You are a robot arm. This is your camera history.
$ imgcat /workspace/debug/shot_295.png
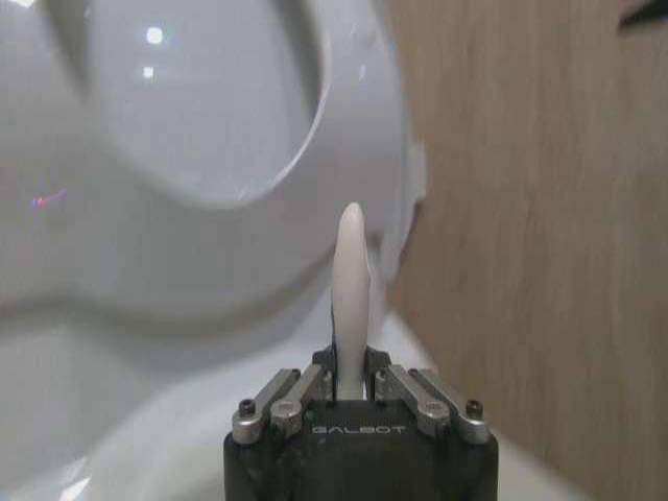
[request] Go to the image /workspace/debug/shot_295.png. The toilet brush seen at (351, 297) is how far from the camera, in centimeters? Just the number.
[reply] 18.8
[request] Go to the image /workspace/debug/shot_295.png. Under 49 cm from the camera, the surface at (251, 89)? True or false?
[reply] true
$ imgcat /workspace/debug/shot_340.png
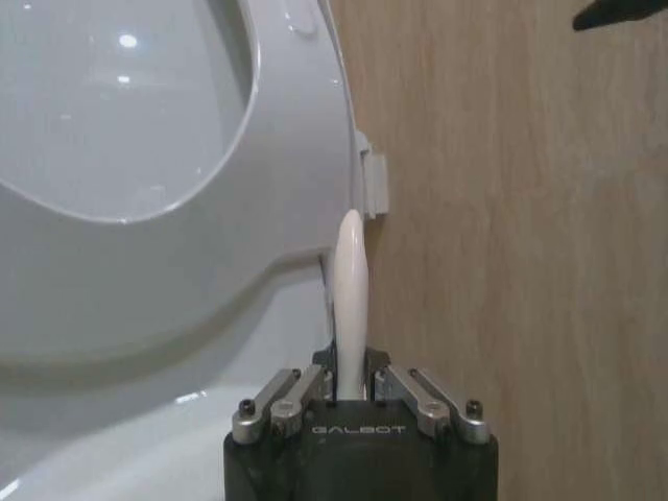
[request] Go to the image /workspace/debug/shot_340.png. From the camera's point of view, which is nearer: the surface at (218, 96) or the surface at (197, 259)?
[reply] surface at (197, 259)
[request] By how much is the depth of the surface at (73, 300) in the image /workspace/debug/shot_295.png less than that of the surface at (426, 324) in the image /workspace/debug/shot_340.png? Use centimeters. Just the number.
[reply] 43.5
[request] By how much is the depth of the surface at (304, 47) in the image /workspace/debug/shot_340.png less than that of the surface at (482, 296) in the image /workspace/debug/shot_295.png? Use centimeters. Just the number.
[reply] 34.6
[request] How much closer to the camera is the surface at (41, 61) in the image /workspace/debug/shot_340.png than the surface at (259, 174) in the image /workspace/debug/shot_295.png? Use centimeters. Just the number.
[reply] 8.9
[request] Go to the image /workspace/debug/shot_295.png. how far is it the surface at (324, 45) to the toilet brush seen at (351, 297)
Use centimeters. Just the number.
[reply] 20.5
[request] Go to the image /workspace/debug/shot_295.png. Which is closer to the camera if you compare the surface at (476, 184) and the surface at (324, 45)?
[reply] surface at (324, 45)
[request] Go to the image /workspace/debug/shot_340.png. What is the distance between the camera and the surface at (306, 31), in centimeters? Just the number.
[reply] 29.8
